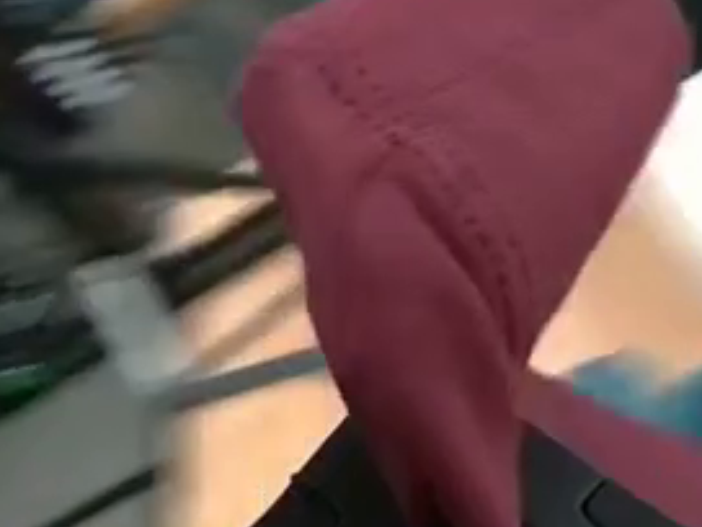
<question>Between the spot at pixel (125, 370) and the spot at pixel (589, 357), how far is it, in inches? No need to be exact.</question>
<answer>20 in</answer>
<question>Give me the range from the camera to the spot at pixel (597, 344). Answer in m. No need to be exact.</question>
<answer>0.59 m</answer>
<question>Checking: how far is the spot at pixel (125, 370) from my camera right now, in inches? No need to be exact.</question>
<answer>35 in</answer>
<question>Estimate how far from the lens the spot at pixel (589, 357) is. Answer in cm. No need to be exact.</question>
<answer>59 cm</answer>
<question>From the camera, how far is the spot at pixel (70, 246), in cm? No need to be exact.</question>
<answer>83 cm</answer>
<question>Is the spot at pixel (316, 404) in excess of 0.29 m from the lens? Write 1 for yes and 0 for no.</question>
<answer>1</answer>
